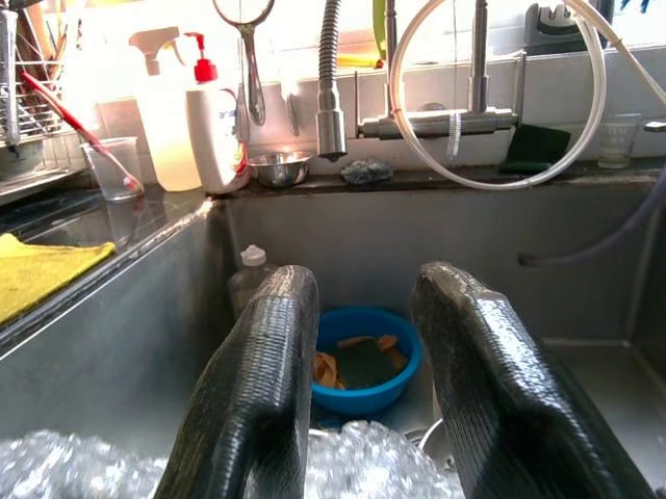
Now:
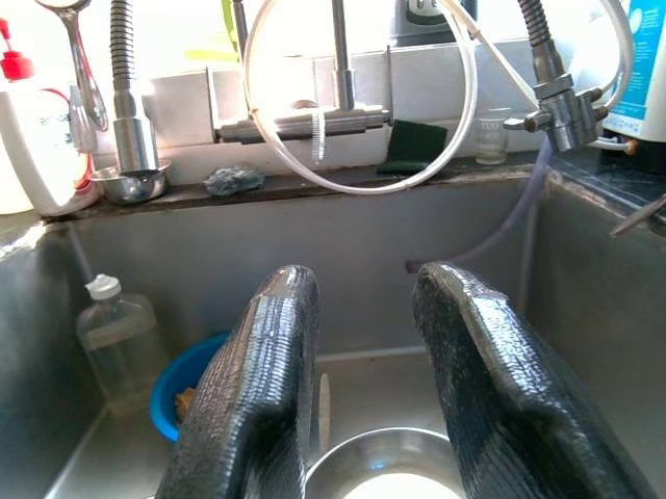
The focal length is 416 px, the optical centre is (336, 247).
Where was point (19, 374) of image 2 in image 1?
[193, 319]
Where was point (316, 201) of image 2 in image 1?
[443, 193]
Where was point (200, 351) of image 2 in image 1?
[323, 321]
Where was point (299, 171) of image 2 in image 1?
[431, 165]
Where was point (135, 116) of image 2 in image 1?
[335, 109]
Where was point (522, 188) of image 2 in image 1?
[647, 192]
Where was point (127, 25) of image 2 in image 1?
[334, 34]
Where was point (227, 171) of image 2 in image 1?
[362, 163]
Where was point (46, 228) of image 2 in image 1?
[212, 203]
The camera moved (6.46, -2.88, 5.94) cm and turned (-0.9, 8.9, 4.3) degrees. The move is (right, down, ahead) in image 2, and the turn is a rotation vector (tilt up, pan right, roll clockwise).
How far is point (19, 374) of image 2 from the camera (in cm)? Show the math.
In image 1: (193, 319)
Lens distortion: small
Without the rotation = (193, 319) rotated by (0.9, -8.9, -4.3) degrees = (123, 331)
Shift in x = 123 - 19 = 104 px
Pixels from centre = 123 - 336 = -213 px
Depth = (focal length * move right - pixels from centre * move ahead) / shift = (416 * 6.46 - (-213) * 5.94) / 104 = (2687.36 - (-1265.22)) / 104 = 3952.58 / 104 = 38.0 cm
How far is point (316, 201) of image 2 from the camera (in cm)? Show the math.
In image 1: (443, 193)
Lens distortion: small
Without the rotation = (443, 193) rotated by (0.9, -8.9, -4.3) degrees = (372, 183)
Shift in x = 372 - 316 = 56 px
Pixels from centre = 372 - 336 = 36 px
Depth = (focal length * move right - pixels from centre * move ahead) / shift = (416 * 6.46 - 36 * 5.94) / 56 = (2687.36 - 213.84) / 56 = 2473.52 / 56 = 44.2 cm
